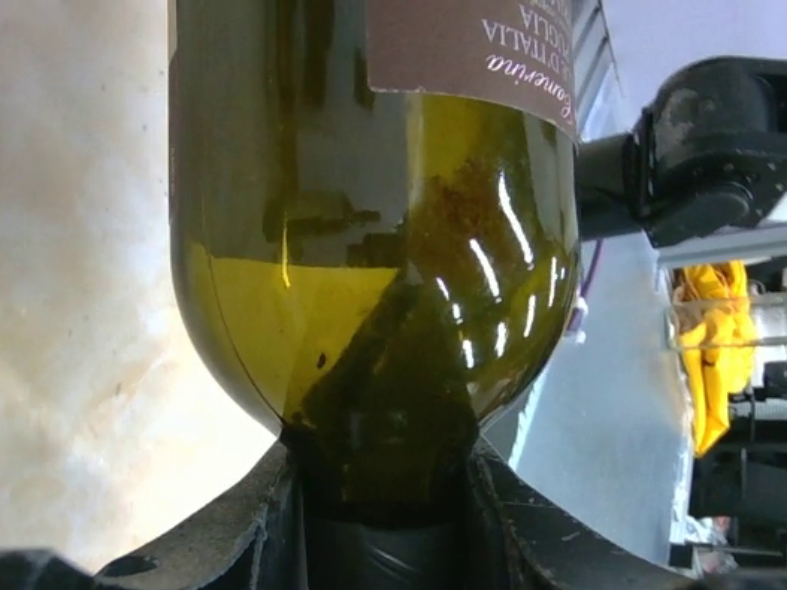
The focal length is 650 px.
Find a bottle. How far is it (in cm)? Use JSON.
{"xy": [375, 253], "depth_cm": 9.4}
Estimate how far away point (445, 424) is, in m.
0.106
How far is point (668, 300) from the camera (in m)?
0.795
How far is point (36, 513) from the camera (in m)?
0.154
